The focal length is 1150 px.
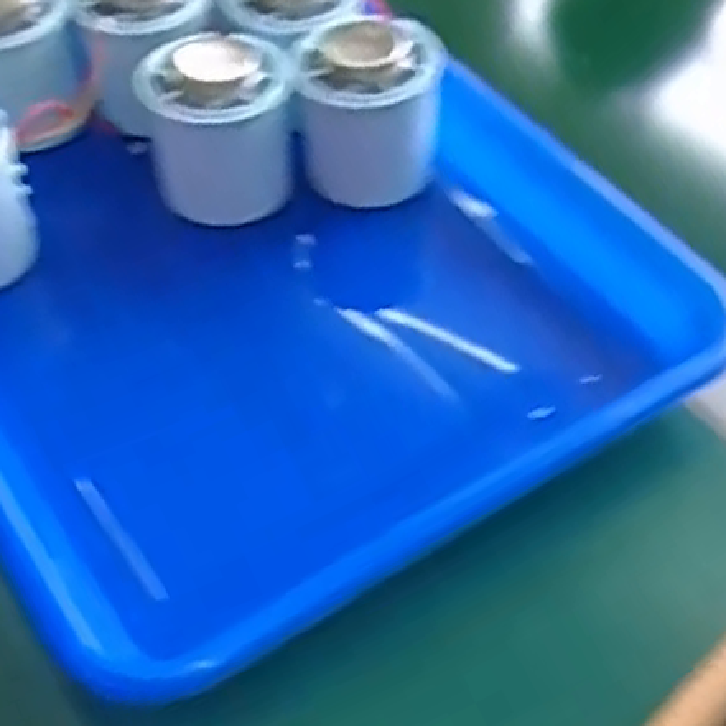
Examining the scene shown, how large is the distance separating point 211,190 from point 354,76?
0.070 metres

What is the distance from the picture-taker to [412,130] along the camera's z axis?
443 millimetres

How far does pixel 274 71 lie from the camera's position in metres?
0.444

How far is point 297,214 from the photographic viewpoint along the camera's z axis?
47.0 centimetres

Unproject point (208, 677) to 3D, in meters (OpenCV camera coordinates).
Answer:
(-0.042, 0.085, 0.307)

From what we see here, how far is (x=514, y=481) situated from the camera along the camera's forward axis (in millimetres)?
344

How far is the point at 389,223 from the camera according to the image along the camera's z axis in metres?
0.479

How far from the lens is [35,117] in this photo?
43.1 cm

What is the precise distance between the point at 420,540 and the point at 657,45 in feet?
3.457

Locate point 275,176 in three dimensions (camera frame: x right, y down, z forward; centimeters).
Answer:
(-3.4, -7.1, 45.0)

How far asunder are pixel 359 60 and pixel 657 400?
168 mm

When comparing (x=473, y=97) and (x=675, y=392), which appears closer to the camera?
(x=675, y=392)

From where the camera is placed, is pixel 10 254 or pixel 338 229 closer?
pixel 10 254

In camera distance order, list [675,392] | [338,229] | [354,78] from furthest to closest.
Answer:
[338,229]
[354,78]
[675,392]

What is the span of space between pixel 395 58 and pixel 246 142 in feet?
0.206

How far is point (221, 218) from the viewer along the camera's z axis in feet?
1.507

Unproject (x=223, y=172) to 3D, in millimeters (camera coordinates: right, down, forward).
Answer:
(-53, -72, 442)

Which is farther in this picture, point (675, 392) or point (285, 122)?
point (285, 122)

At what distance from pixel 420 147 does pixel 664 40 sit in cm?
90.5

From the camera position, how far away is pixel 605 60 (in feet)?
4.180

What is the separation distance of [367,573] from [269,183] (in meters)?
0.184

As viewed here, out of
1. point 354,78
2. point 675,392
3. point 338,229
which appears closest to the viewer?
point 675,392

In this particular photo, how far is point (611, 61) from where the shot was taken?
4.180 feet
